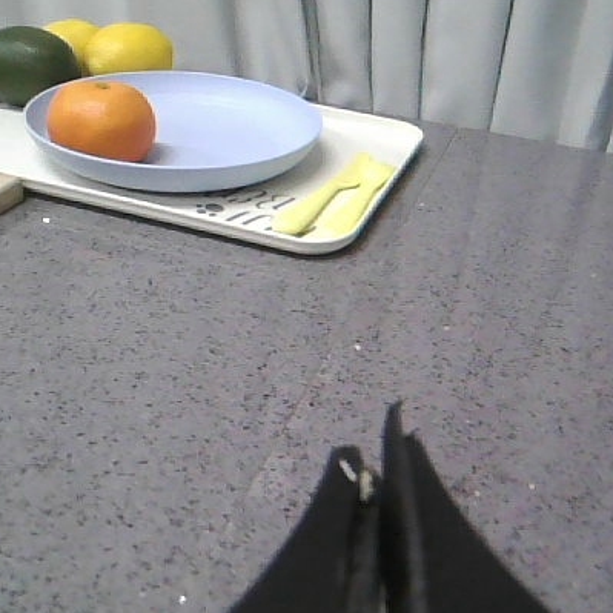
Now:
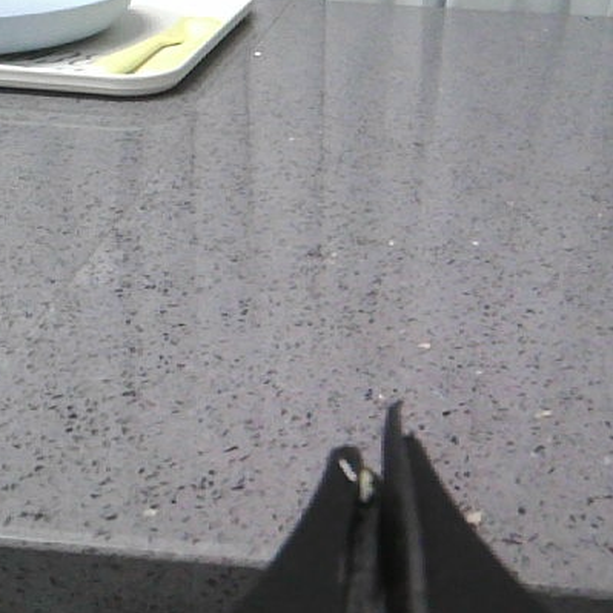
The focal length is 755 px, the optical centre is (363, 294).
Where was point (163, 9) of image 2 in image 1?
[341, 141]
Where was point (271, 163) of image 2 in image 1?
[431, 357]
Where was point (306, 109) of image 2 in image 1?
[466, 286]
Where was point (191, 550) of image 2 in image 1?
out of view
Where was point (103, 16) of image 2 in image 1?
[291, 160]
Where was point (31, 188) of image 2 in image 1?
[224, 365]
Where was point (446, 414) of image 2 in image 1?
out of view
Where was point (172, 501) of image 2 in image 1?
out of view
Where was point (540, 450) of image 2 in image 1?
out of view
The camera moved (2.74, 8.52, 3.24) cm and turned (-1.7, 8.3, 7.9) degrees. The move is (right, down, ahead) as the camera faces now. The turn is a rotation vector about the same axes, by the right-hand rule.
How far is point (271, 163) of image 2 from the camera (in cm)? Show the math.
In image 1: (431, 357)
Lens distortion: small
Without the rotation = (431, 357) rotated by (1.7, -8.3, -7.9) degrees = (328, 332)
Disparity in y = 332 - 163 = 169 px
Pixels from centre = 332 - 294 = 38 px
Depth = (focal length · move down - pixels from centre · move ahead) / disparity = (755 · 8.52 - 38 · 3.24) / 169 = (6432.6 - 123.12) / 169 = 6309.48 / 169 = 37.3 cm
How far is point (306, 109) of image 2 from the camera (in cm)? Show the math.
In image 1: (466, 286)
Lens distortion: small
Without the rotation = (466, 286) rotated by (1.7, -8.3, -7.9) degrees = (353, 257)
Disparity in y = 257 - 109 = 148 px
Pixels from centre = 257 - 294 = -37 px
Depth = (focal length · move down - pixels from centre · move ahead) / disparity = (755 · 8.52 - (-37) · 3.24) / 148 = (6432.6 - (-119.88)) / 148 = 6552.48 / 148 = 44.3 cm
